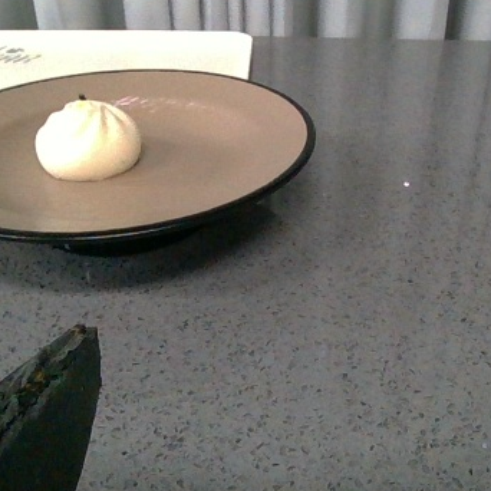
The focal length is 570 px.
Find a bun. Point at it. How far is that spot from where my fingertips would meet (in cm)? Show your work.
Where the fingertips would meet: pixel (319, 343), depth ≈ 10.0 cm
Bun: pixel (88, 139), depth ≈ 30.9 cm
Ahead = object depth - fingertip depth = 30.9 - 10.0 = 20.9 cm
Right of the fingertips ≈ -10.9 cm
Down from the fingertips ≈ -6.3 cm
Distance = √(ahead² + right² + down²) = √(20.9² + (-10.9)² + (-6.3)²) = 24.4 cm
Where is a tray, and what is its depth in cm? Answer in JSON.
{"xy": [30, 65], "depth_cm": 58.6}
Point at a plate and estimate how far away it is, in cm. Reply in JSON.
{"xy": [231, 144], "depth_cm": 35.9}
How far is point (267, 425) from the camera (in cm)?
20.7
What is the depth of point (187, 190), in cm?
32.2
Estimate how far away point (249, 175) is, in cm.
30.7
